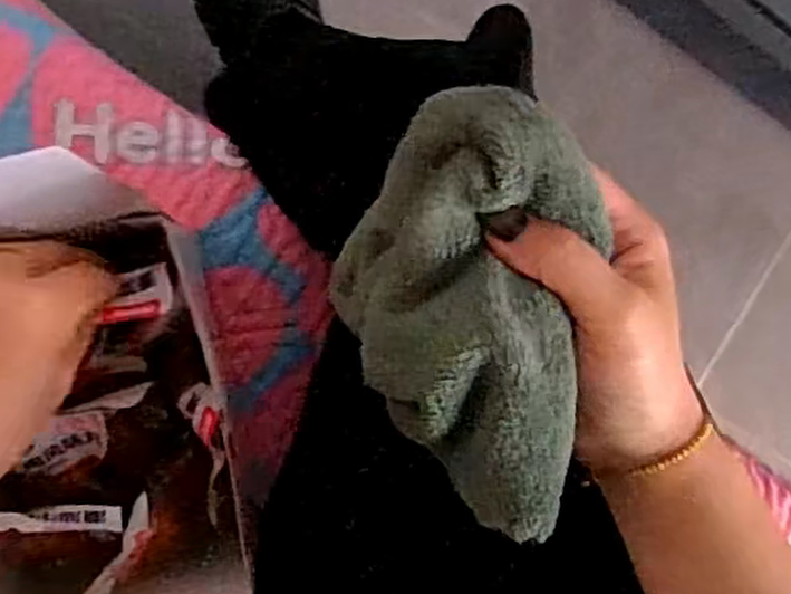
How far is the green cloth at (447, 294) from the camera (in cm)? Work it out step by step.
Endpoints: (544, 106), (466, 508)
Real size ≈ 13.7 cm
Size in the image = sqrt((544 - 466)^2 + (508 - 106)^2) = 409 px
Focal length ≈ 870 px
Depth = focal length * real size / size in the image = 870 * 13.7 / 409 = 29.1 cm
